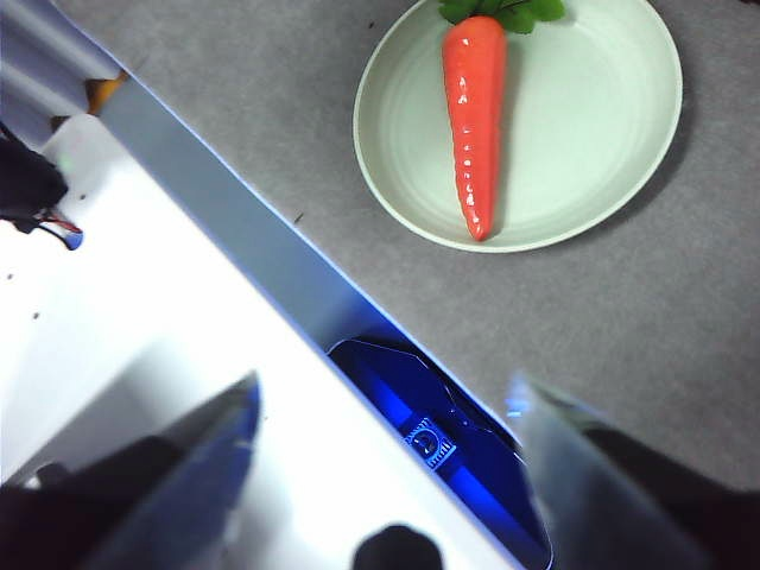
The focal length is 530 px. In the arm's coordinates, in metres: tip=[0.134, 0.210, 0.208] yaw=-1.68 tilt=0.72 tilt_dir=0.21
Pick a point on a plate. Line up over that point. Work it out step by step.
Plate: pixel (595, 86)
Where the gripper would land: (474, 425)
Gap right in the image ≈ 0.084 m
Gap up in the image ≈ 0.205 m
Image right, in the arm's axes = (cos(yaw), sin(yaw)) = (cos(-1.68), sin(-1.68)) = (-0.109, -0.994)
Image up, in the arm's axes = (-sin(yaw), cos(yaw)) = (0.994, -0.109)
Move = gap right · image right + gap up · image up = 0.084 · (-0.109, -0.994) + 0.205 · (0.994, -0.109) = (0.195, -0.106) m
New position = tip + move = (0.134, 0.210) + (0.195, -0.106) = (0.329, 0.104) m
Length of the move = √(0.195² + (-0.106)²) = 0.222 m
Lined up already (within 0.02 m)? 0.222 ≥ 0.02, so no
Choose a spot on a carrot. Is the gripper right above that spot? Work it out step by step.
Carrot: pixel (473, 52)
Where the gripper would land: (474, 425)
Gap right in the image ≈ 0.012 m
Gap up in the image ≈ 0.218 m
Image right, in the arm's axes = (cos(yaw), sin(yaw)) = (cos(-1.68), sin(-1.68)) = (-0.109, -0.994)
Image up, in the arm's axes = (-sin(yaw), cos(yaw)) = (0.994, -0.109)
Move = gap right · image right + gap up · image up = 0.012 · (-0.109, -0.994) + 0.218 · (0.994, -0.109) = (0.215, -0.036) m
New position = tip + move = (0.134, 0.210) + (0.215, -0.036) = (0.349, 0.174) m
Length of the move = √(0.215² + (-0.036)²) = 0.218 m
Lined up (within 0.02 m)? 0.218 ≥ 0.02, so no
